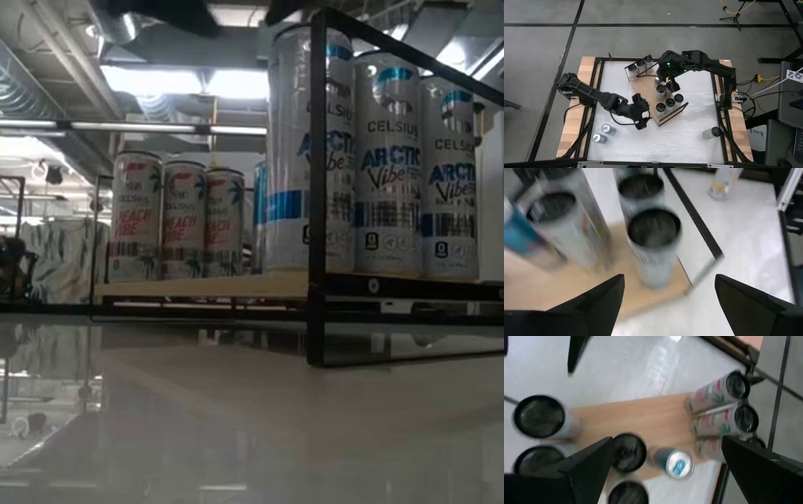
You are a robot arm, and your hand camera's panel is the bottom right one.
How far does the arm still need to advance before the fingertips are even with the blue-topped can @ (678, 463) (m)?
0.111

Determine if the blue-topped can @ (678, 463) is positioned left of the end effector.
no

